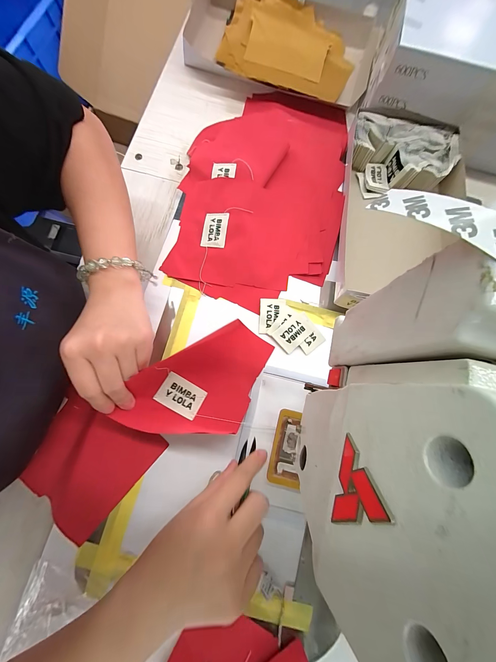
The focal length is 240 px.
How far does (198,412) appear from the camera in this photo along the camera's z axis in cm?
26.7

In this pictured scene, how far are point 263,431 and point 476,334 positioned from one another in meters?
0.257

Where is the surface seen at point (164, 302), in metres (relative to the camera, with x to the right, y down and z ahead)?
(-0.114, -0.039, 0.322)

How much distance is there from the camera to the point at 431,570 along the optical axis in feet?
0.214

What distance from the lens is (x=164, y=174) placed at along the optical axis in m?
0.382

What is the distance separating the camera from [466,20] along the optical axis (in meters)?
0.360

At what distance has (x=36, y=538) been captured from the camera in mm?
264

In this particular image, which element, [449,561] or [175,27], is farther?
[175,27]

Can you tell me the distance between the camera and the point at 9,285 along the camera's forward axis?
0.201 meters

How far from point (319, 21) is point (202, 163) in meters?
0.396

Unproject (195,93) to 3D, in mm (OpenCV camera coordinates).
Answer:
(-94, -423, 421)

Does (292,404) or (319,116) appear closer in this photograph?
(292,404)

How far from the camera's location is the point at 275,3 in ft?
1.390

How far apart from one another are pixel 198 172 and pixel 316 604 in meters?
0.560

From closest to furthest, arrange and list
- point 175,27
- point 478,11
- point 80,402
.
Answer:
point 80,402, point 478,11, point 175,27

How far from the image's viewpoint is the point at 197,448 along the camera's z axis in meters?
0.289

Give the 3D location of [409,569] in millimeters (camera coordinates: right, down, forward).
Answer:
(49, 72, 71)

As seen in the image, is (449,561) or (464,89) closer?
(449,561)

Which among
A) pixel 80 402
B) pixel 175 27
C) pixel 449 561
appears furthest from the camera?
pixel 175 27

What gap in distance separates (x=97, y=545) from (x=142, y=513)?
0.059 metres

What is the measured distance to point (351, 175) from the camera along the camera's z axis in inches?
14.89

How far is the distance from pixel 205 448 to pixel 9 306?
0.240 m

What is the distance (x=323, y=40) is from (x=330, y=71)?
66 millimetres
